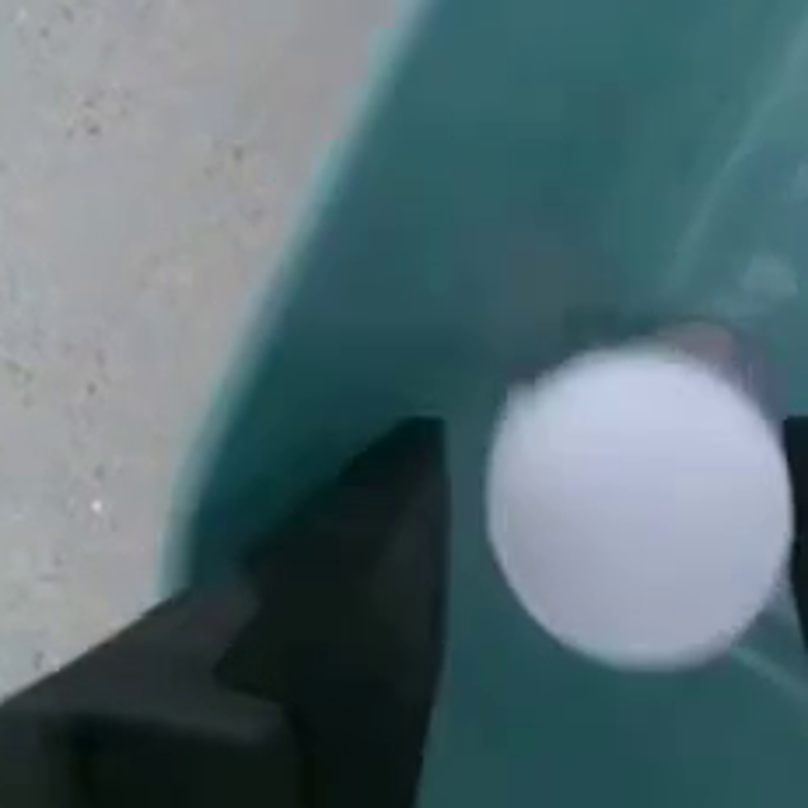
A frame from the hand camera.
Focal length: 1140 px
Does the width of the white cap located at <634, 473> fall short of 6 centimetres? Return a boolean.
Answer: true
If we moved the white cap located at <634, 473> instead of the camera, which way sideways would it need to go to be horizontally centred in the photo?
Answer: left
